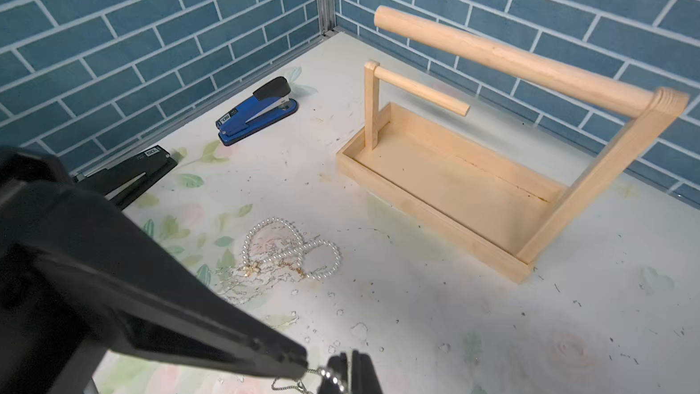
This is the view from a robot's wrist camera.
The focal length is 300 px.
Question: distance the blue stapler at pixel 268,106 and the pale wooden jewelry display stand at pixel 482,199
Answer: Looks like 39.8 centimetres.

Question: Let me know the depth of the blue stapler.
Answer: 55.6 centimetres or so.

